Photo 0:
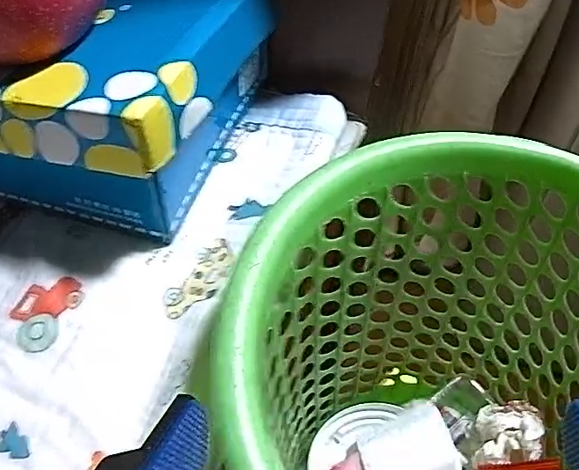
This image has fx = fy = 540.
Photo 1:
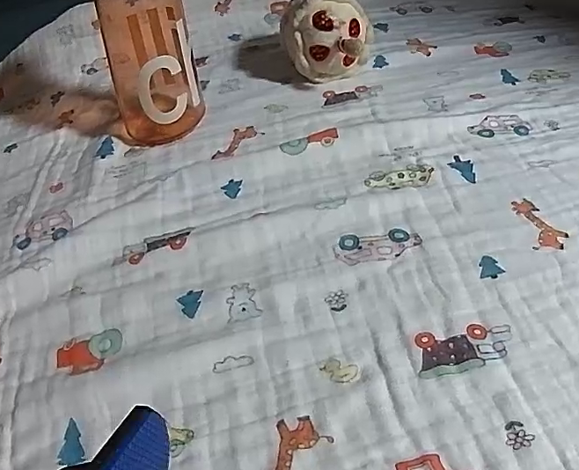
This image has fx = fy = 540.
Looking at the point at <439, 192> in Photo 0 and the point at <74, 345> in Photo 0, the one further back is the point at <439, 192> in Photo 0.
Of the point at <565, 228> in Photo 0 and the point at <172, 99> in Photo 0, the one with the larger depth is the point at <565, 228> in Photo 0.
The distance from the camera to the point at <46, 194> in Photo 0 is 280 millimetres.
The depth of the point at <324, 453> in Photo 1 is 244 millimetres.
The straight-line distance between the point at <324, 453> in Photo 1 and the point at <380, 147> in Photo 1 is 248 millimetres.
